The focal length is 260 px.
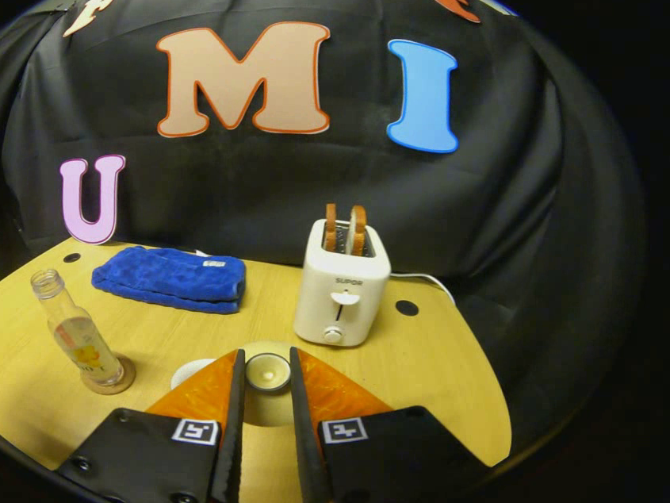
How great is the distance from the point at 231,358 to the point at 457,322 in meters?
0.50

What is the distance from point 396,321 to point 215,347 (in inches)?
13.12

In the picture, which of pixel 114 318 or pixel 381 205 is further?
pixel 381 205

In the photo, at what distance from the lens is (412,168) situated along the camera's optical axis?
50.2 centimetres

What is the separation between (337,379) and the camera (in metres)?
0.11

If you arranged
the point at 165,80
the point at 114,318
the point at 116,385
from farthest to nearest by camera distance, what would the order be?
the point at 165,80 → the point at 114,318 → the point at 116,385

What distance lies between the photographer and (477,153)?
466 millimetres

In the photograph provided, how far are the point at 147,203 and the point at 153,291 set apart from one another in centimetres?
29.7

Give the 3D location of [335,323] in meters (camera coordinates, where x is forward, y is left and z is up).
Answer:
(0.363, -0.004, -0.119)

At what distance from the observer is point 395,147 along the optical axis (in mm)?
484

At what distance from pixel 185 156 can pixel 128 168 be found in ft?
0.55

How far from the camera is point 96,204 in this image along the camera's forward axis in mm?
443

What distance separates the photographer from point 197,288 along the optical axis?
405mm

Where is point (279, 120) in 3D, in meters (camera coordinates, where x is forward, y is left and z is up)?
(0.449, 0.098, 0.304)

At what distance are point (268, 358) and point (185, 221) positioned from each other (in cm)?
56.8

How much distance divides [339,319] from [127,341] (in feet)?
1.12

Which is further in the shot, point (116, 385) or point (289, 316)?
point (289, 316)

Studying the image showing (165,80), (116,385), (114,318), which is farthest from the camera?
(165,80)

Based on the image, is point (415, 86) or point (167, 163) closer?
point (415, 86)

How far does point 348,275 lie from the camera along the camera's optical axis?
0.33 meters

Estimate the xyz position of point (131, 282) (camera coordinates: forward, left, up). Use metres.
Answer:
(0.377, 0.390, -0.075)

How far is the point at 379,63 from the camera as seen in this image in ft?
1.28

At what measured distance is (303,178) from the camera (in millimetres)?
524
